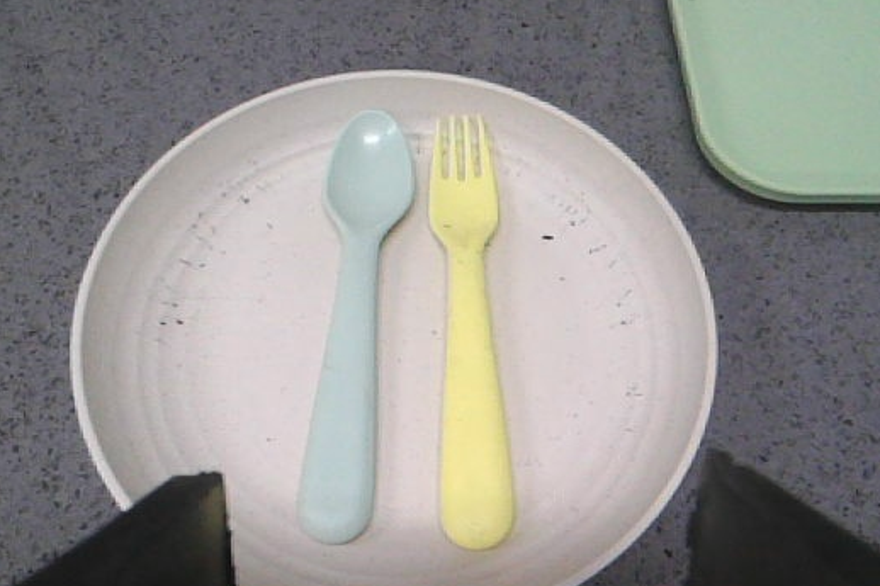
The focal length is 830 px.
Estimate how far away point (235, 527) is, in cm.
25.0
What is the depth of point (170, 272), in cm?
28.3
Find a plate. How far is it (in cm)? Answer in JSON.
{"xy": [186, 316], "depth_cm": 28.0}
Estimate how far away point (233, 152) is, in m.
0.298
